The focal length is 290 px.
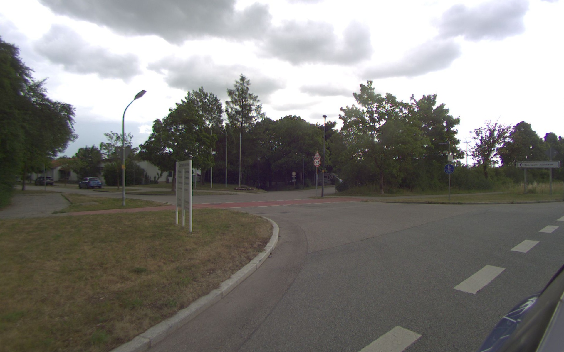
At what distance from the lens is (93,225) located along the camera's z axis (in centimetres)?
786

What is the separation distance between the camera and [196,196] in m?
23.7

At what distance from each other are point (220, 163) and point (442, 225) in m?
30.3

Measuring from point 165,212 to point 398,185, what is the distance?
22915 mm

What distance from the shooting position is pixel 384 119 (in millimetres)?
26633

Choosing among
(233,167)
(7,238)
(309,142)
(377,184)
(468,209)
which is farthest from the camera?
(309,142)

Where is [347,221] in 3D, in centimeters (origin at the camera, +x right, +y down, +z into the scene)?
(226, 154, 952)

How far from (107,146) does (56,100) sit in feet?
55.3

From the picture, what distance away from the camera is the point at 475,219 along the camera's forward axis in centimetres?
963

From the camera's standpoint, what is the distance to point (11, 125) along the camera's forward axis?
14.1 meters

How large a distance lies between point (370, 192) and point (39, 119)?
24.2m

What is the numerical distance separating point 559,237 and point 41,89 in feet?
73.8

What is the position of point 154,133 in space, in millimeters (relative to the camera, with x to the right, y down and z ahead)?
(-12276, -3777, 28869)

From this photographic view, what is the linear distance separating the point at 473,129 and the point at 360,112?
2040cm

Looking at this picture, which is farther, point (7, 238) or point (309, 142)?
point (309, 142)

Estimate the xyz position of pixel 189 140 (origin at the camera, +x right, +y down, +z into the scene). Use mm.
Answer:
(-8080, -2830, 26592)

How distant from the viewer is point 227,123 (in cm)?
4188

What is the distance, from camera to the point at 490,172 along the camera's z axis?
36.3m

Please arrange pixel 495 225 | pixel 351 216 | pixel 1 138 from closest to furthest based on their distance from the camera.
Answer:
pixel 495 225
pixel 351 216
pixel 1 138

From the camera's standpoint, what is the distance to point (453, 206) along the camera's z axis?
44.9ft

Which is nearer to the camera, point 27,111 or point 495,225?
point 495,225

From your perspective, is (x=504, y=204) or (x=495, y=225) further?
(x=504, y=204)

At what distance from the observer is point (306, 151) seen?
4922 centimetres
